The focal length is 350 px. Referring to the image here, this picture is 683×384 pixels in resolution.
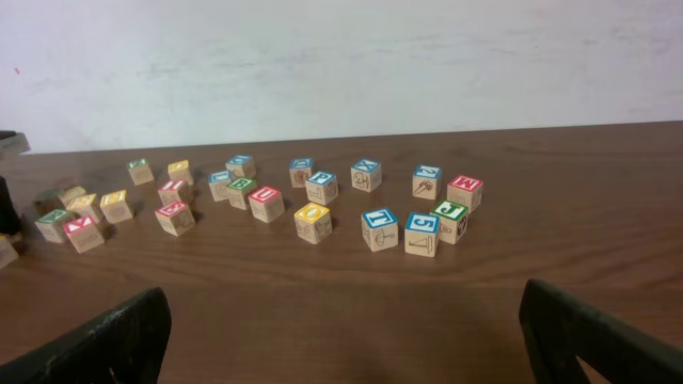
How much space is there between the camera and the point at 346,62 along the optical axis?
22.16 inches

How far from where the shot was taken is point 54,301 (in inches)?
13.68

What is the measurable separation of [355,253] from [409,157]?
0.223 m

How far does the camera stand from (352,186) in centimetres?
47.4

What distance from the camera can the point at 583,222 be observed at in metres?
0.358

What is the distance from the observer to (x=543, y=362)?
0.281 ft

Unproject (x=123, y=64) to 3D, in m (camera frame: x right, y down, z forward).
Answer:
(-0.379, -0.222, 0.606)

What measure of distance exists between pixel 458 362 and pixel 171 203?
0.357 m

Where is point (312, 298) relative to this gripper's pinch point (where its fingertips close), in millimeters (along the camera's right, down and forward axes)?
(-23, 63, 219)

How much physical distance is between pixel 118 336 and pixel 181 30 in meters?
0.610

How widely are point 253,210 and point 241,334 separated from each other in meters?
0.172

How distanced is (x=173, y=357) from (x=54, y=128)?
0.654 meters

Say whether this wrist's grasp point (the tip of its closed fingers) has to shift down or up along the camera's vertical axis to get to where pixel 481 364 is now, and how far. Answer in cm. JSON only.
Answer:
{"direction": "down", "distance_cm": 8.9}

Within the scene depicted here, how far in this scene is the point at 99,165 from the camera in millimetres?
635

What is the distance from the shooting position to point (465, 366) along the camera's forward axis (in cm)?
24.4

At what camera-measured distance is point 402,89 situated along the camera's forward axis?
1.886 ft

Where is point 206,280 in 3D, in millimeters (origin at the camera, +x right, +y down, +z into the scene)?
(-133, 91, 349)

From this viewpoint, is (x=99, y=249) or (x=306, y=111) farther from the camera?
(x=306, y=111)

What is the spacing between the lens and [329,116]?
0.612 metres

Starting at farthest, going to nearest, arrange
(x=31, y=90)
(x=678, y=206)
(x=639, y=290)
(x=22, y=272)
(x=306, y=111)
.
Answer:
(x=31, y=90)
(x=306, y=111)
(x=22, y=272)
(x=678, y=206)
(x=639, y=290)

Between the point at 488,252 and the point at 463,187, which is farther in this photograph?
the point at 463,187

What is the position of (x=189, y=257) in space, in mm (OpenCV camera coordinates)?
(-165, 75, 382)

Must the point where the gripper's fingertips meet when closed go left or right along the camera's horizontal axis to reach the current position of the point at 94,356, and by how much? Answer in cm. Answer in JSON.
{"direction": "left", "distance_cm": 4.7}

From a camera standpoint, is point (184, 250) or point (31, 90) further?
point (31, 90)

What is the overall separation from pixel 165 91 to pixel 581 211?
658 mm

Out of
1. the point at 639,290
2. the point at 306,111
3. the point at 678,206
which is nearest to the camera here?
the point at 639,290

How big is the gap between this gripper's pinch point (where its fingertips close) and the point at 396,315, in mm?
210
